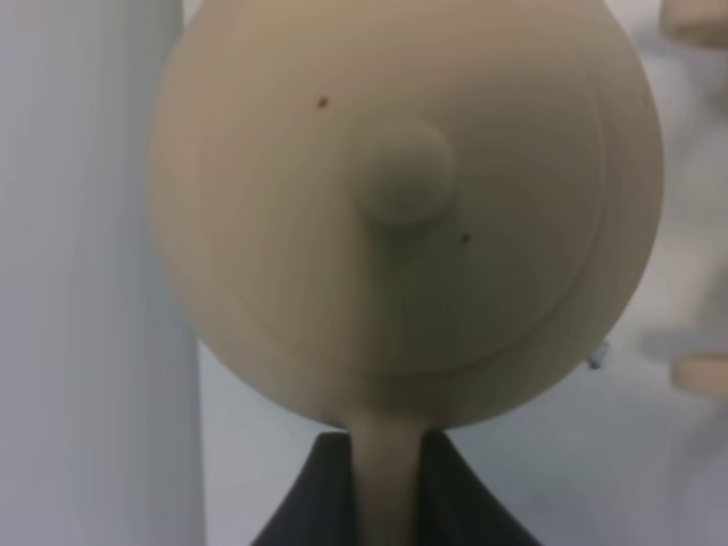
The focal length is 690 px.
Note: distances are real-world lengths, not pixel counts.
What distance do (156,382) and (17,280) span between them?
83mm

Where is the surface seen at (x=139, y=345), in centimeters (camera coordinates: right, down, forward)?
(-11.2, 3.7, 34.9)

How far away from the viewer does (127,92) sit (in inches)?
13.40

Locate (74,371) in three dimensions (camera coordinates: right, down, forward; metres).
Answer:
(-0.147, 0.051, 0.355)

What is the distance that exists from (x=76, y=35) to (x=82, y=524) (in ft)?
0.80

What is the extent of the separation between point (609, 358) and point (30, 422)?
273mm

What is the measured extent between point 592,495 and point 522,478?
0.03 m

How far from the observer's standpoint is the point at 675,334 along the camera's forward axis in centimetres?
27.1

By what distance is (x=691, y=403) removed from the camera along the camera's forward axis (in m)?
0.27

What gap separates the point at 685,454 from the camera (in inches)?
10.57

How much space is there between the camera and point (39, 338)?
345 millimetres

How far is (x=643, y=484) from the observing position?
280 mm

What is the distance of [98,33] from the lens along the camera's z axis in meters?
0.34

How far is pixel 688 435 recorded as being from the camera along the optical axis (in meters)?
0.27
